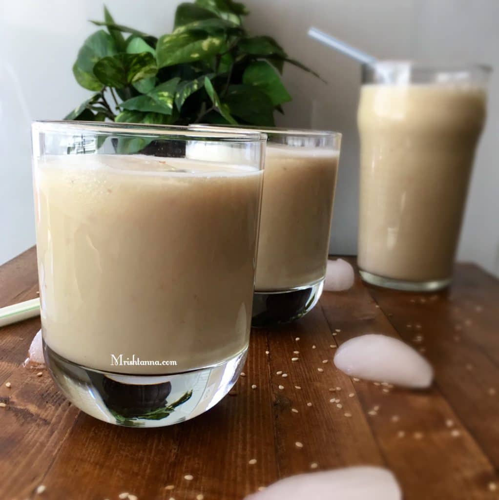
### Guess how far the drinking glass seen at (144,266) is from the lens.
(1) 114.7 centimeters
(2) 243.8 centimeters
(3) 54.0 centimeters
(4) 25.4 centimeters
4

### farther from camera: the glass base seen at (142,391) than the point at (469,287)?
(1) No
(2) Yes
2

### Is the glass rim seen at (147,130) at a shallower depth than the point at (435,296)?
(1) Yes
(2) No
2

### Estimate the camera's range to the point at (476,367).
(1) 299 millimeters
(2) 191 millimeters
2

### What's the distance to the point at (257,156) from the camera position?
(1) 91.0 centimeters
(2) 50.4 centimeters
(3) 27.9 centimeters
3

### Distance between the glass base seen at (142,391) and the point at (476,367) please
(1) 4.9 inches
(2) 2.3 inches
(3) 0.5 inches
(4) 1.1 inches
1

